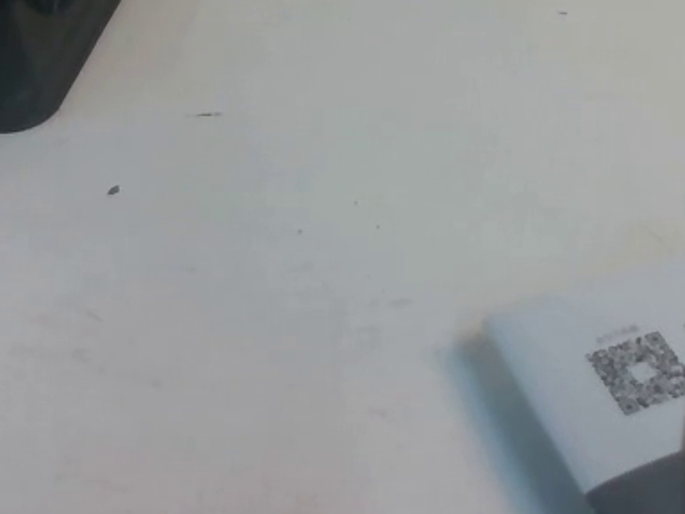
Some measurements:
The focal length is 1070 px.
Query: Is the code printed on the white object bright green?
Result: No, it's dark grey.
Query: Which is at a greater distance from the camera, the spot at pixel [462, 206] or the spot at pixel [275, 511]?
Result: The spot at pixel [462, 206] is further away.
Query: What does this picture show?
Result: A pale, scuffed surface with part of a white object bearing a QR-style code at the lower right and a dark object in the top left corner.
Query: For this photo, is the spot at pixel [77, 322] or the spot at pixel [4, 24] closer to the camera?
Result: Pretty sure it's the spot at pixel [77, 322].
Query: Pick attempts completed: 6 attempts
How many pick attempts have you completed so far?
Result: 6 attempts
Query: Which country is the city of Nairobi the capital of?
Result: Kenya
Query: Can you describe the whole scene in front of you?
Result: Most of the view is a pale, off-white surface with a few dark marks and faint smudges. A white object with a square printed code and a dark grey area sits at the lower right, casting a bluish shadow to its left. A dark object pokes into the top left corner.
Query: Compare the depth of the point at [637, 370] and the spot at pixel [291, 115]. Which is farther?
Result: the spot at pixel [291, 115]
